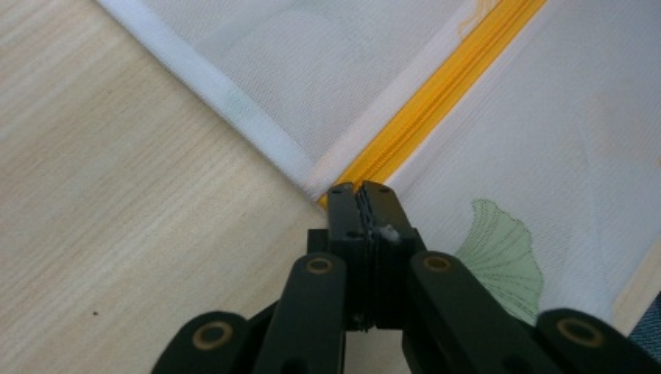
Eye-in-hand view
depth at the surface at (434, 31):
0.127 m
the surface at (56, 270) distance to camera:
0.105 m
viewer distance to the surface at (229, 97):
0.117 m
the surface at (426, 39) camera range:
0.127 m
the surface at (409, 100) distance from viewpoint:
0.122 m
